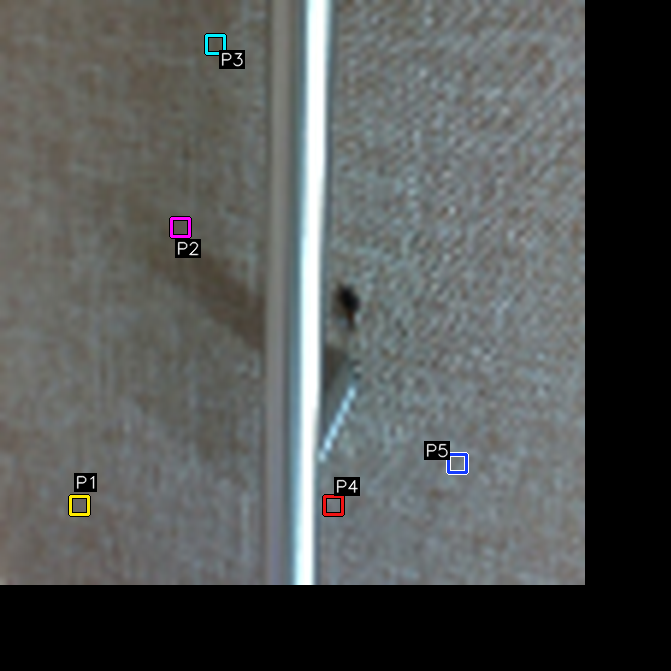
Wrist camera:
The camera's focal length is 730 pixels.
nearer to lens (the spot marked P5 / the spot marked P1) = the spot marked P5
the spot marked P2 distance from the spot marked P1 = 7.1 cm
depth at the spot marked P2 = 17.2 cm
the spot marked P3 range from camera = 15.9 cm
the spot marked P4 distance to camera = 18.0 cm
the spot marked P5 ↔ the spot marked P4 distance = 3.1 cm
